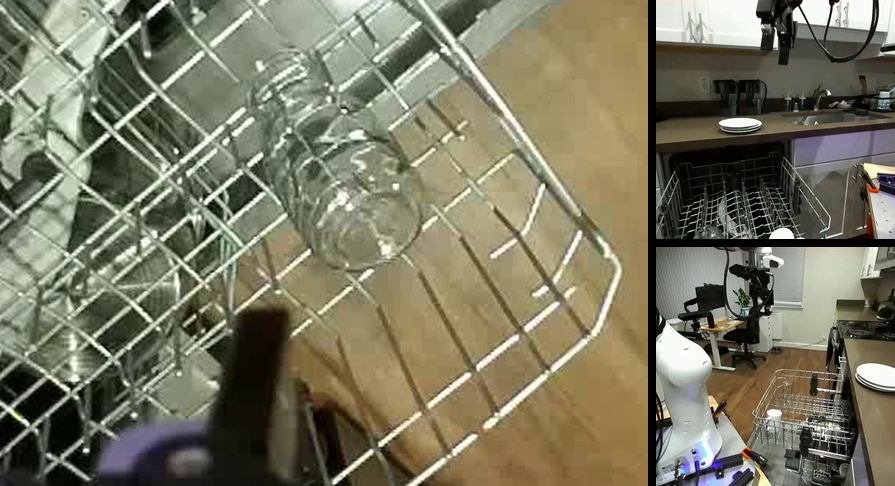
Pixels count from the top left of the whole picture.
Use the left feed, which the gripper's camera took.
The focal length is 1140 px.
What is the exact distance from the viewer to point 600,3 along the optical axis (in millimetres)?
1453

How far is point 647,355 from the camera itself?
1735 millimetres

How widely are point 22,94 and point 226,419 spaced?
686mm

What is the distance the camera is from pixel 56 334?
87.8 centimetres

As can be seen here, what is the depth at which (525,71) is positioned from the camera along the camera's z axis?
1.486 meters

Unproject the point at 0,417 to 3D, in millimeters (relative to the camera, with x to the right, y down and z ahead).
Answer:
(-246, 133, 892)

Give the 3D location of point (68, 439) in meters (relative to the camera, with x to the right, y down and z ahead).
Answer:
(-0.203, 0.158, 0.932)

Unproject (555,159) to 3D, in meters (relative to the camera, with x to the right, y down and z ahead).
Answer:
(0.319, -0.115, 1.556)

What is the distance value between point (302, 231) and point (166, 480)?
56.5cm

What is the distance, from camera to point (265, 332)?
5.84 inches

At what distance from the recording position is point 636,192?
159.7 centimetres

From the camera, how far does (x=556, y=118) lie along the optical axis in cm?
152.5

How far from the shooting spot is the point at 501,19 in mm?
1189

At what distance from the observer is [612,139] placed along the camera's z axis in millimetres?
1551
